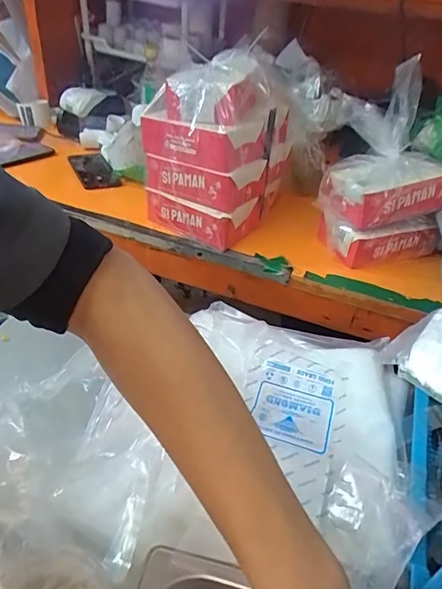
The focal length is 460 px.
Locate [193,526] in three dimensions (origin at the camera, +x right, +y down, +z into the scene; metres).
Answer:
(-0.023, 0.195, 0.384)

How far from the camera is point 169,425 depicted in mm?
254

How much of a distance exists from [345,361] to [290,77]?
90.5 cm

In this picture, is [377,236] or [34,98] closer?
[377,236]

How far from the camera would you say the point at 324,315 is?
29.59 inches

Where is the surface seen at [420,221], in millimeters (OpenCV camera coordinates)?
(330, -120, 757)

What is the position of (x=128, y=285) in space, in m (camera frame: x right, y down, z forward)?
(-0.059, -0.006, 0.291)

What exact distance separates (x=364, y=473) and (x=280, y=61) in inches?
42.67

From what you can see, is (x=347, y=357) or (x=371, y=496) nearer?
(x=371, y=496)

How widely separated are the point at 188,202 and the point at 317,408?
16.63 inches

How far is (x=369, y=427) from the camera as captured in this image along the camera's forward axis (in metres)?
0.480

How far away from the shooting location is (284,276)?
744mm

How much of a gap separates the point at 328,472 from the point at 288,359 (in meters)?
0.128

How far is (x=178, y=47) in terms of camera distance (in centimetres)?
115.9

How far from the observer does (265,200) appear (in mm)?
864

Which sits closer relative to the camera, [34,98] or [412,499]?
[412,499]

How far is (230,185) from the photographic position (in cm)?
72.6

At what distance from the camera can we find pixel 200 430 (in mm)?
249

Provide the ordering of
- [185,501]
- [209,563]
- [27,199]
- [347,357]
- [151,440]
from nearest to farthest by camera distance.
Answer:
[27,199]
[209,563]
[185,501]
[151,440]
[347,357]

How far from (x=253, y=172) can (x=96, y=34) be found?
810 millimetres

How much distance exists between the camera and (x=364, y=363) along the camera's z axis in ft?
1.762

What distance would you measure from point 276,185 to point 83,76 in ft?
2.076

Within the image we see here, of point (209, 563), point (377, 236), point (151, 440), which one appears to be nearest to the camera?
point (209, 563)
